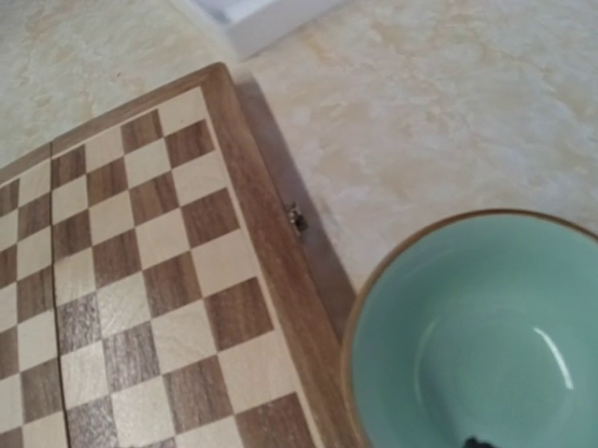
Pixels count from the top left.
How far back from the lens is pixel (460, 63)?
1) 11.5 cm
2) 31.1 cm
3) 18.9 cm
2)
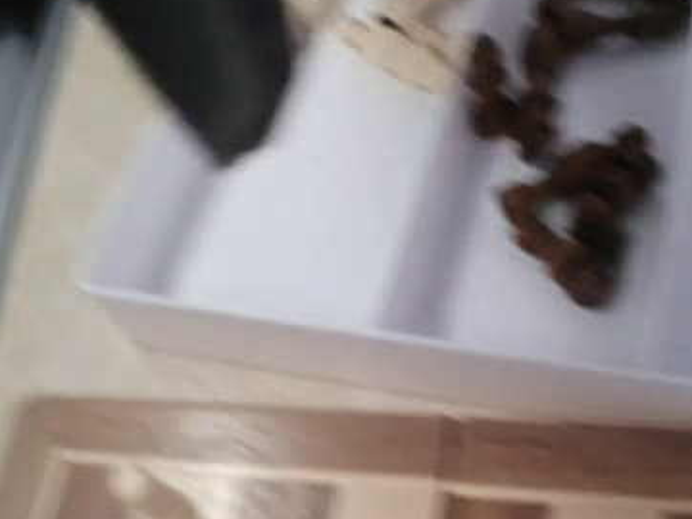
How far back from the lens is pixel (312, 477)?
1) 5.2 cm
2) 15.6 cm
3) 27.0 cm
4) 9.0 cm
3)
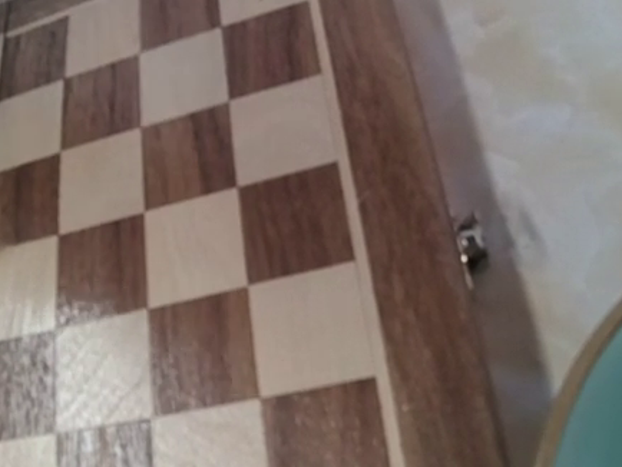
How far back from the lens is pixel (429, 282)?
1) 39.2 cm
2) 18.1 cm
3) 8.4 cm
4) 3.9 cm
2)
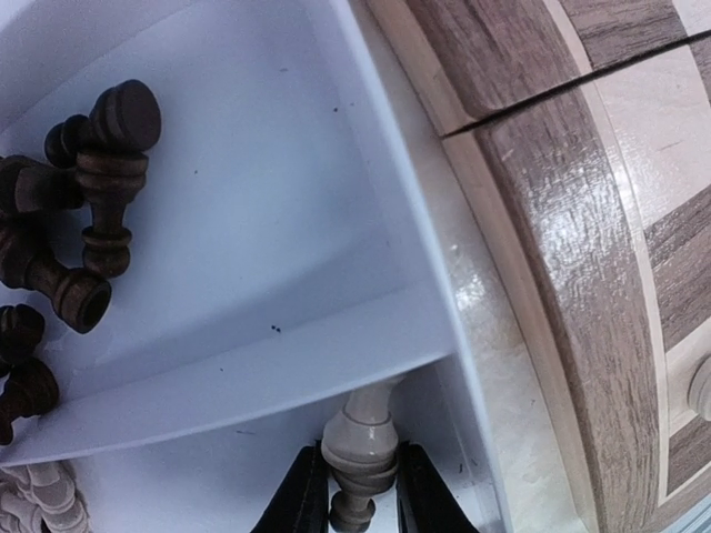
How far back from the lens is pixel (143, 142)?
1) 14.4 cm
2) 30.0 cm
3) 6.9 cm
3)
